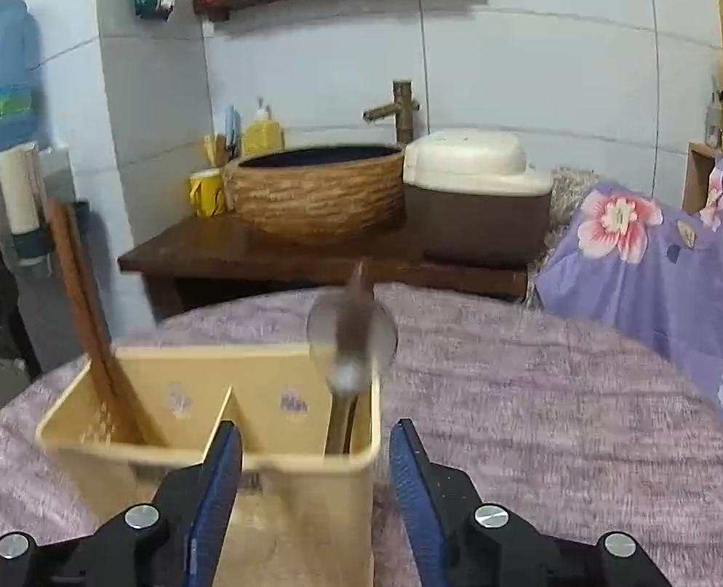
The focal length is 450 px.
Query: By what amount is the woven basin at column 318, row 190 deeper than the purple-grey cloth at column 568, row 430 in centimetres?
Result: 38.6 centimetres
Query: distance from camera to the rice cooker at column 473, row 190 in centimetres?
Result: 59.4 centimetres
Query: The surface at column 496, row 362 — depth in centimetres?
Result: 43.9 centimetres
Query: Could you check which is nearer to the camera, the blurred metal spoon at column 351, row 336 or the surface at column 182, row 540?
Result: the surface at column 182, row 540
Query: Identify the one closer to the camera: the surface at column 679, row 223 or the holder at column 284, row 547.
Result: the holder at column 284, row 547
Query: Which is the more distant of the surface at column 102, row 570 and the surface at column 604, row 206?
Result: the surface at column 604, row 206
